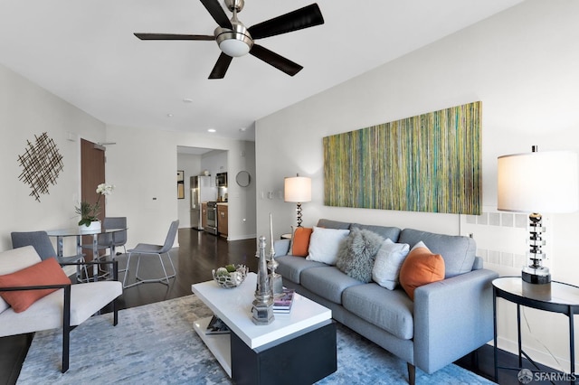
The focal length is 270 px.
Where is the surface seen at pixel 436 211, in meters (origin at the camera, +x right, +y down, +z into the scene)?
(1.38, 0.18, 2.55)

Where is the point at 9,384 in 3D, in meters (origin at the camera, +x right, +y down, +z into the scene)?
(-1.82, 1.25, 1.77)

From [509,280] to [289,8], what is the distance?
2.50 meters

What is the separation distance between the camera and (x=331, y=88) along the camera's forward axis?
367cm

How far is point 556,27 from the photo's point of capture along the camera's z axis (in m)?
1.89

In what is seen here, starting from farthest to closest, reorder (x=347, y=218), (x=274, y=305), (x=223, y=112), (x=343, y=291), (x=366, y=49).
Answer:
(x=223, y=112) → (x=347, y=218) → (x=366, y=49) → (x=343, y=291) → (x=274, y=305)

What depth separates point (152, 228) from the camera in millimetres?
5926

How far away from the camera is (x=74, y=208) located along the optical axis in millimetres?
4305

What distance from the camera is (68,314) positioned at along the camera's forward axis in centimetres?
188

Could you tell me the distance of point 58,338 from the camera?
7.54 ft

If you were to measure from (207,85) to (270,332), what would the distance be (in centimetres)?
306

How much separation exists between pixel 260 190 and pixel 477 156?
3.70 metres

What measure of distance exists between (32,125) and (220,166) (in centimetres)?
485

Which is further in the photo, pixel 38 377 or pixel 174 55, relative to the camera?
pixel 174 55

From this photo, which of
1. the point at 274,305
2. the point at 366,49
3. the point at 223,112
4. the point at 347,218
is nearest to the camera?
the point at 274,305

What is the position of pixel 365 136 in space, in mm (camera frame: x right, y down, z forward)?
(899, -665, 3203)

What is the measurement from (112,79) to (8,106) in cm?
107

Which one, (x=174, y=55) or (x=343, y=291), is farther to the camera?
(x=174, y=55)

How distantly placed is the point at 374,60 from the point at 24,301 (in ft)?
12.0

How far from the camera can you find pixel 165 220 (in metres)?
6.10

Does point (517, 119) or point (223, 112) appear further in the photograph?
point (223, 112)

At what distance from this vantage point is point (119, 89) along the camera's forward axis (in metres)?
3.61

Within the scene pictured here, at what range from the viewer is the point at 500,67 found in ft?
7.05
